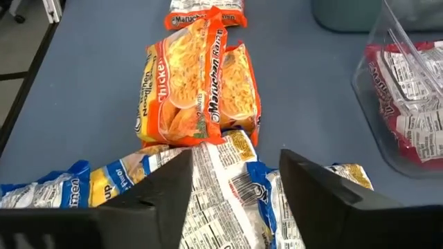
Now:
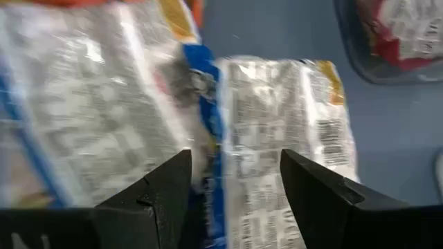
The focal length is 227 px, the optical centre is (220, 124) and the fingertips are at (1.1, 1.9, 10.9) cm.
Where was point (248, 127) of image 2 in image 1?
[293, 221]
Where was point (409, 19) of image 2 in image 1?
[422, 130]
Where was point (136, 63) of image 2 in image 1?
[220, 178]
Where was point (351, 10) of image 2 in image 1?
[378, 118]
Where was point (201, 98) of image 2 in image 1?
[259, 201]
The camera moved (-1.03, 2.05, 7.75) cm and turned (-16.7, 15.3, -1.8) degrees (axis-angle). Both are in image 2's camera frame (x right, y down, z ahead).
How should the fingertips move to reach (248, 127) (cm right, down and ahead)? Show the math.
Match in image 1: (293, 221)
Lens distortion: small
Without the rotation = (293, 221) rotated by (16.7, -15.3, 1.8) degrees = (225, 148)
Shift in x = 225 - 248 = -23 px
Pixels from centre = 225 - 220 = 5 px
Depth = (focal length * move right - pixels from centre * move ahead) / shift = (227 * (-1.03) - 5 * 7.75) / (-23) = (-233.81 - 38.75) / (-23) = -272.56 / (-23) = 11.9 cm
Right of the camera = (x - centre x) * depth / focal length = (248 - 220) * 11.9 / 227 = 1.5 cm
Down from the camera = (y - centre y) * depth / focal length = (127 - 124) * 11.9 / 227 = 0.2 cm
From the fingertips = (right, down, depth) - fingertips = (1.5, 0.2, 11.9) - (1.1, 1.9, 10.9) = (0.4, -1.7, 1.0) cm
Between the fingers? no
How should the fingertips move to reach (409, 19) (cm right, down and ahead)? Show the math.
Match in image 1: (422, 130)
Lens distortion: small
Without the rotation = (422, 130) rotated by (16.7, -15.3, 1.8) degrees = (337, 71)
Shift in x = 337 - 409 = -72 px
Pixels from centre = 337 - 220 = 117 px
Depth = (focal length * move right - pixels from centre * move ahead) / shift = (227 * (-1.03) - 117 * 7.75) / (-72) = (-233.81 - 906.75) / (-72) = -1140.56 / (-72) = 15.8 cm
Right of the camera: about 13.4 cm
Down from the camera: about -7.4 cm
From the fingertips = (right, down, depth) - fingertips = (13.4, -7.4, 15.8) - (1.1, 1.9, 10.9) = (12.3, -9.3, 4.9) cm
Between the fingers? no
